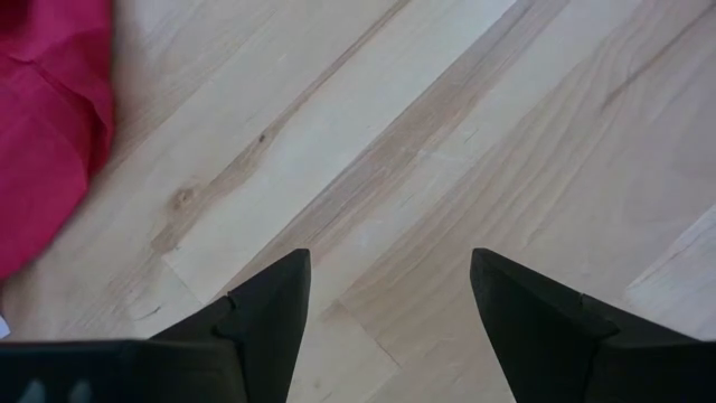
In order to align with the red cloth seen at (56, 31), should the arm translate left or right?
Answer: Confirmed: left.
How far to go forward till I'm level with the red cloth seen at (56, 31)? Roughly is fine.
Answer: About 11 cm, forward only.
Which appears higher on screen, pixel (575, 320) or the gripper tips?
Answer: The gripper tips are higher in the image.
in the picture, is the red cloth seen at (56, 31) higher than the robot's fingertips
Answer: Yes.
